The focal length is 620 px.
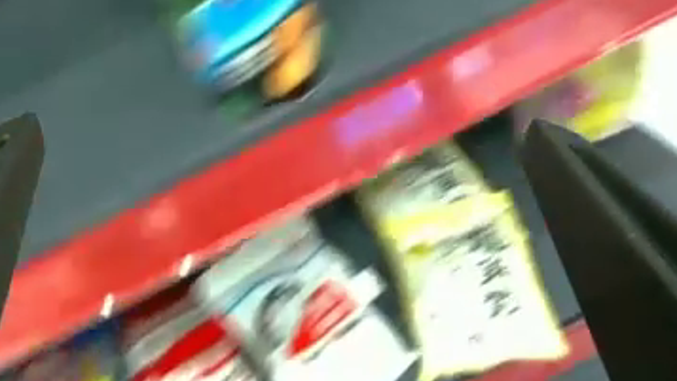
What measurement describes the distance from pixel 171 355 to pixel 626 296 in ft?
2.065

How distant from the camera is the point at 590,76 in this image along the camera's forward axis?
2.437 feet

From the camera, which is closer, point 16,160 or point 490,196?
point 16,160

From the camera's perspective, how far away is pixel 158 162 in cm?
30.4

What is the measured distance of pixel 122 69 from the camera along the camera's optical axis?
367mm

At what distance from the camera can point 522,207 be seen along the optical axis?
754 millimetres

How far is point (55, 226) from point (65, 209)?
0.011 meters

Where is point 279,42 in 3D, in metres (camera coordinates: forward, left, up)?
(0.276, 0.027, 0.066)

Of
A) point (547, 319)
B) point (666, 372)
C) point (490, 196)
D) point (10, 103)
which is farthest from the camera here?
point (490, 196)

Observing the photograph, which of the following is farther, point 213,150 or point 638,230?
point 213,150

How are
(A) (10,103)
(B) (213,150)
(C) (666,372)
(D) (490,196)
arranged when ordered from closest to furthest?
(C) (666,372)
(B) (213,150)
(A) (10,103)
(D) (490,196)

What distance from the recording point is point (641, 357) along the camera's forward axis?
9.8cm

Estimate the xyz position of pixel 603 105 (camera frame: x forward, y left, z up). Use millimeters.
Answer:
(762, -299, 99)

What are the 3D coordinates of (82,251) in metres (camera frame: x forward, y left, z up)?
(0.285, 0.123, -0.030)

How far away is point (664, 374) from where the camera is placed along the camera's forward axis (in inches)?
3.67

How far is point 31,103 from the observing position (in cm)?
36.7

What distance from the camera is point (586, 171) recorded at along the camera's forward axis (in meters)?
0.113

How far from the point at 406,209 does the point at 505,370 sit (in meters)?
0.206

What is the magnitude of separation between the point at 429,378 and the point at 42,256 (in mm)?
447

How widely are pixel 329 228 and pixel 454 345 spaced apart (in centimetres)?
21.4

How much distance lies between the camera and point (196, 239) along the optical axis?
11.81 inches

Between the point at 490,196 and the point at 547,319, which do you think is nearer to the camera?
the point at 547,319
